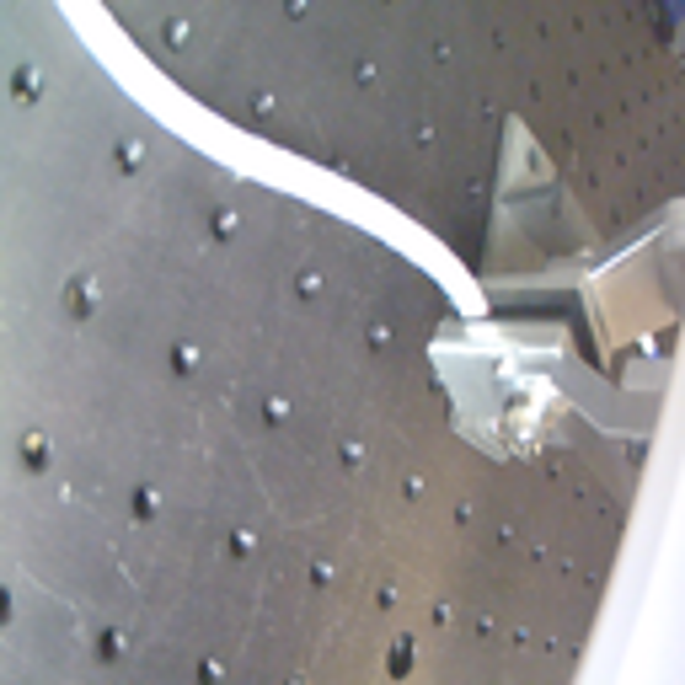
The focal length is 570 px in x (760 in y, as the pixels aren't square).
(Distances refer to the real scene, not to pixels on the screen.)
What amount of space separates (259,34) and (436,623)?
0.138 m

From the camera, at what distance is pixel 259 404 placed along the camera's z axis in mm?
132

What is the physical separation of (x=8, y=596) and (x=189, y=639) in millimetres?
41

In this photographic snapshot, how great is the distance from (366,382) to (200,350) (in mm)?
48

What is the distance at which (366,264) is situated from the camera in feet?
0.497

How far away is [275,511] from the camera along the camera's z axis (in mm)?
134

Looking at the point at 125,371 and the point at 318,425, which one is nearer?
the point at 125,371

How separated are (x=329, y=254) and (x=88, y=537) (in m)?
0.077

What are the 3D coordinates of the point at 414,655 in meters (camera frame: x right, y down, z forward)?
(0.023, 0.070, 0.163)

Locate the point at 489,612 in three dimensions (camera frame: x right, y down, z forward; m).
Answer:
(0.052, 0.069, 0.185)

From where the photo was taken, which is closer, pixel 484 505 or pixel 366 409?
pixel 366 409

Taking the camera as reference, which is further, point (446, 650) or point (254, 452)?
point (446, 650)

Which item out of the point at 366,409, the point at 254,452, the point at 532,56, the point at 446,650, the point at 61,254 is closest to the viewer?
the point at 61,254

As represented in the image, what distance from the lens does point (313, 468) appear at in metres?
0.141

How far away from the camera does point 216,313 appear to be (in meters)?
0.125

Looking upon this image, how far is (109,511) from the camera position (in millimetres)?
110

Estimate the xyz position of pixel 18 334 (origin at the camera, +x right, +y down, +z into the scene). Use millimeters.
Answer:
(-62, -2, 99)

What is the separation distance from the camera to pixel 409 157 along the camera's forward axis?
0.161 meters

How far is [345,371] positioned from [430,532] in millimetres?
49

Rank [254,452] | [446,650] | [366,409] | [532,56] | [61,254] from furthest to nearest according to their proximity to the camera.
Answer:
[532,56], [446,650], [366,409], [254,452], [61,254]

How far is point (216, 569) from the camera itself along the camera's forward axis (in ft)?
0.408

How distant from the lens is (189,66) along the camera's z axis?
12.0cm

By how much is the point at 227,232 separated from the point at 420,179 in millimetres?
64
